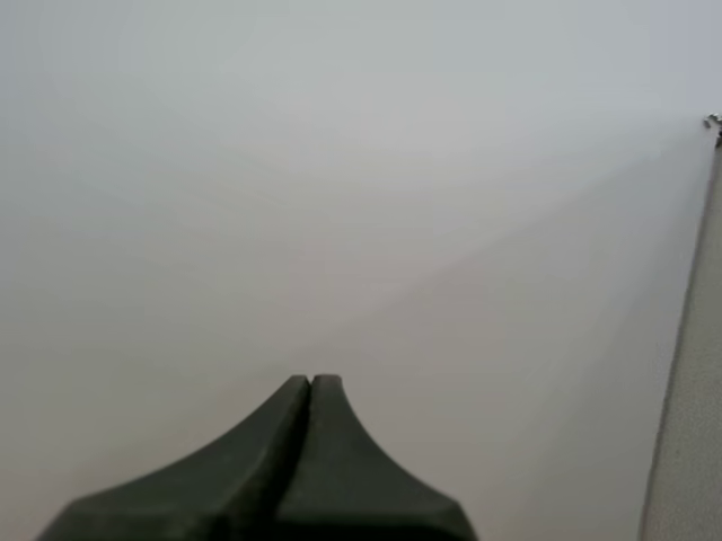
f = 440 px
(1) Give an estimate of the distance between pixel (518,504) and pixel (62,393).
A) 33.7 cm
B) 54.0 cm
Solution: B
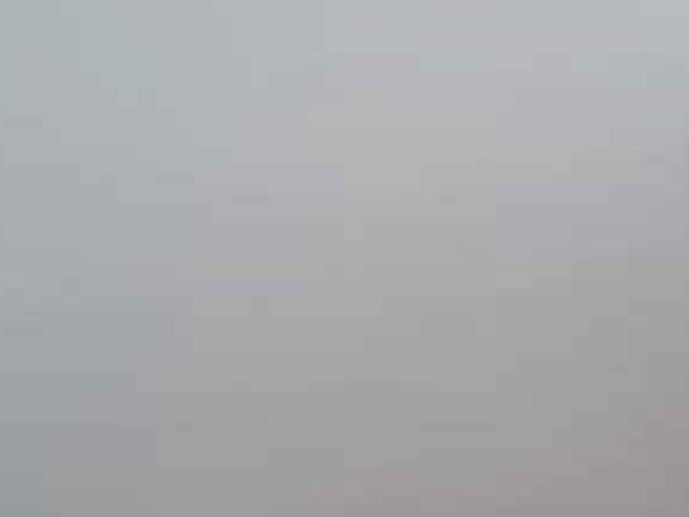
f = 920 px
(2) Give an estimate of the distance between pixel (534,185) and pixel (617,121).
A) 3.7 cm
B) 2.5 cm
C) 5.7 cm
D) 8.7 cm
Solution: C
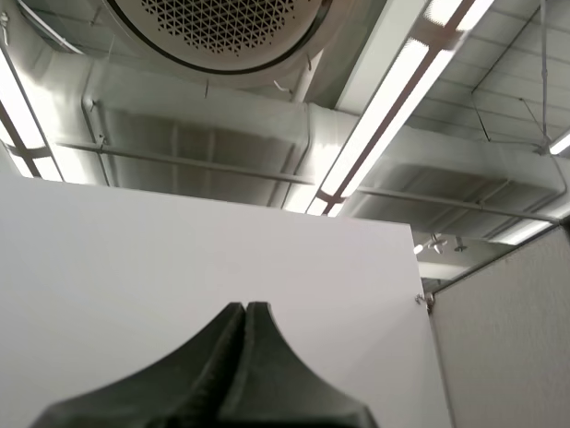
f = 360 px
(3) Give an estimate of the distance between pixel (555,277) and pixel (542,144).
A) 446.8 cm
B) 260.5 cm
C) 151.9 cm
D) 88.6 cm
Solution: B
